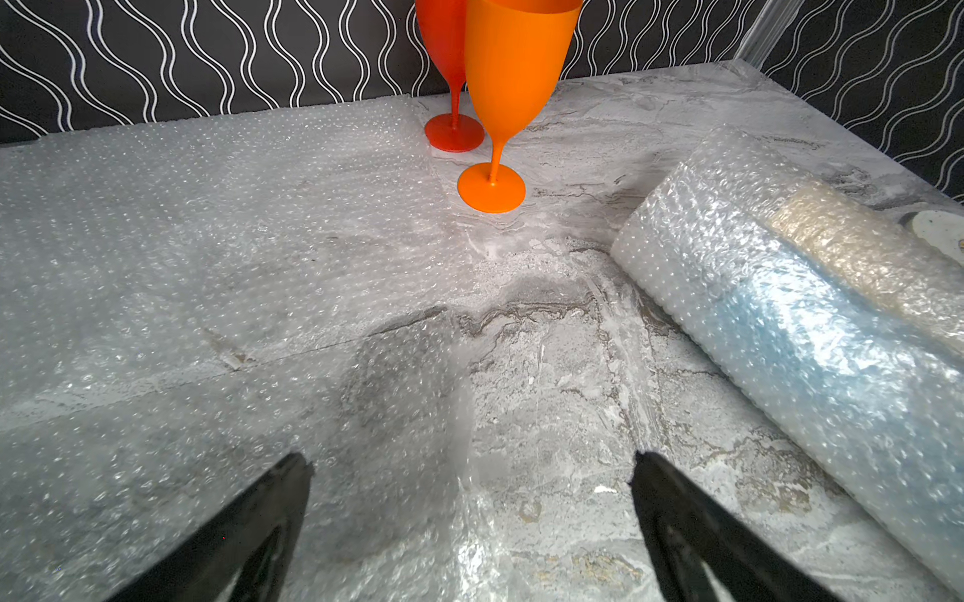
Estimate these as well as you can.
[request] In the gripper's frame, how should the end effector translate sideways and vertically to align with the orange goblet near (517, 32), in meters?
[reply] It's 0.028 meters right and 0.130 meters up in the gripper's frame.
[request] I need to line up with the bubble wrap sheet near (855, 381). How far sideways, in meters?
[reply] My estimate is 0.230 meters right.
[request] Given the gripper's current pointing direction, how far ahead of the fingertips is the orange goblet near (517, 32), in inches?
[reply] The orange goblet near (517, 32): 8.4 inches.
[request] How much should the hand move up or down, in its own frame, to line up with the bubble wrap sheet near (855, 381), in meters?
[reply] Move the gripper 0.051 meters down.
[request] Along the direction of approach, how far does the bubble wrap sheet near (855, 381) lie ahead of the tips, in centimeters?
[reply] 9.5 centimeters or so.
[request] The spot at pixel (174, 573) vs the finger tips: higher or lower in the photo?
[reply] In the photo, the spot at pixel (174, 573) appears lower than the finger tips.
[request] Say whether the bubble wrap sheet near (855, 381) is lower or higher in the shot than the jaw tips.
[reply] In the shot, the bubble wrap sheet near (855, 381) appears higher than the jaw tips.
